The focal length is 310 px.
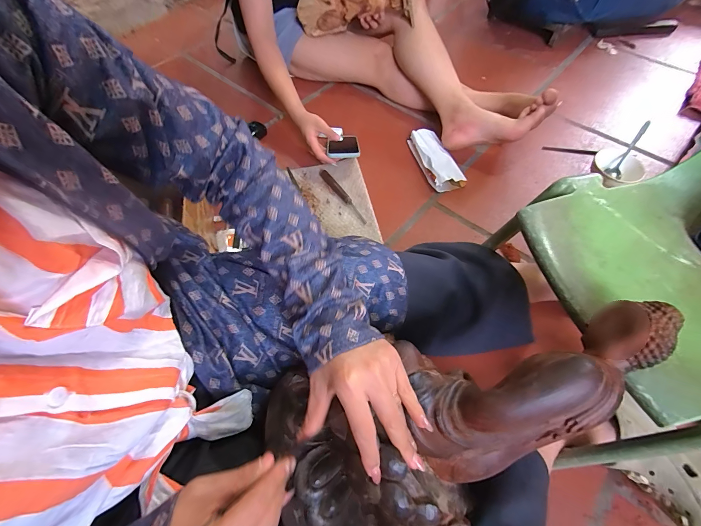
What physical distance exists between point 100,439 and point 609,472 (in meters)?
0.64

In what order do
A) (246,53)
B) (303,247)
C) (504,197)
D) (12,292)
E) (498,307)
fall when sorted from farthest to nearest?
(246,53), (504,197), (498,307), (303,247), (12,292)

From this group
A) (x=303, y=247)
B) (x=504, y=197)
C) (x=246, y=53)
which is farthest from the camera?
(x=246, y=53)

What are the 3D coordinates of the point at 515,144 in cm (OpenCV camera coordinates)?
(43.2, -30.9, 81.9)

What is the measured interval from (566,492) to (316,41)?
1.12m

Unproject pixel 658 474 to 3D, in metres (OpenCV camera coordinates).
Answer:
(0.396, 0.272, 0.403)

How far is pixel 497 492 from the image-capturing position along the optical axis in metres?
0.32

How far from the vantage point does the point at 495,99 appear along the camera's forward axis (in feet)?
2.67

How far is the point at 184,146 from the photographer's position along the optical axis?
0.26 meters

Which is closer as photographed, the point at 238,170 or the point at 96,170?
the point at 96,170

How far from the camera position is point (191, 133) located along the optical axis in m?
0.27

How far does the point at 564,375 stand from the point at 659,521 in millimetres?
415

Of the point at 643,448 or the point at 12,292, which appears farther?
the point at 643,448

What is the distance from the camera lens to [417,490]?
0.874 ft

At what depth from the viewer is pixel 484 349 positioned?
20.64 inches

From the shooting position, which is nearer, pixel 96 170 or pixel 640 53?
pixel 96 170

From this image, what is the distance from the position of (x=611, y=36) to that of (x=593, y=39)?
2.02 inches

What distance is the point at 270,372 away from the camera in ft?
1.24

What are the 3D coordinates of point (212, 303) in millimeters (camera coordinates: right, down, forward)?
(-152, 44, 344)

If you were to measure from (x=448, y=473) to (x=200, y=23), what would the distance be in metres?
1.62

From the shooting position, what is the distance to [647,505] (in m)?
0.44

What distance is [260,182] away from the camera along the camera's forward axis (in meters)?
0.32

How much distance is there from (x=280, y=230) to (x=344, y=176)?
0.50m
